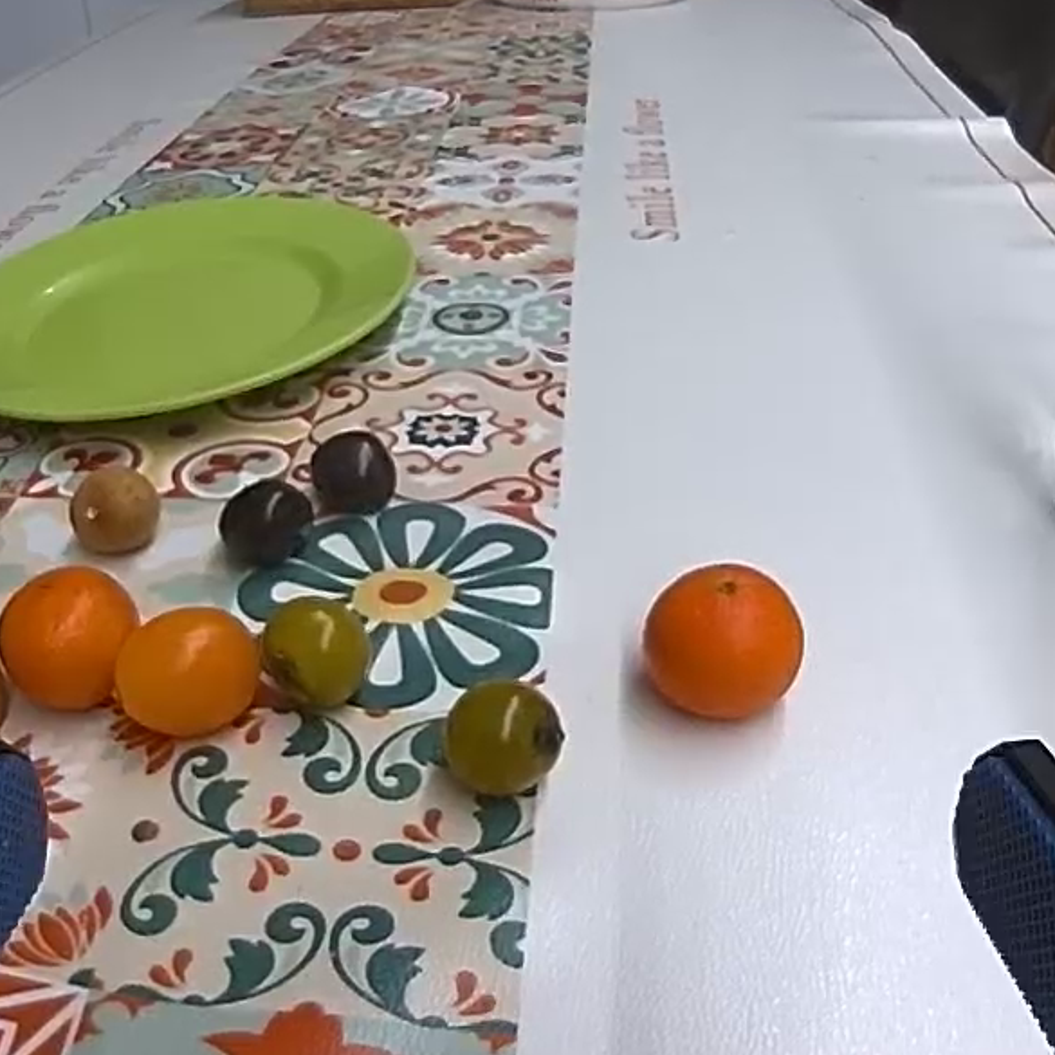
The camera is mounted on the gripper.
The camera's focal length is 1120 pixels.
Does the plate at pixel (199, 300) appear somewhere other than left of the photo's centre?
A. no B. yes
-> A. no
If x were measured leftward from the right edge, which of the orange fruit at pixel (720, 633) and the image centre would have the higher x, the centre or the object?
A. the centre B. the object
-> A. the centre
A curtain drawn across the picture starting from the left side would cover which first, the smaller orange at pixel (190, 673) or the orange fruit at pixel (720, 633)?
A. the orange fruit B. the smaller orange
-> B. the smaller orange
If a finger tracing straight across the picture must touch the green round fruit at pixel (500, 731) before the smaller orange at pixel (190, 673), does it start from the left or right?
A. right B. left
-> A. right
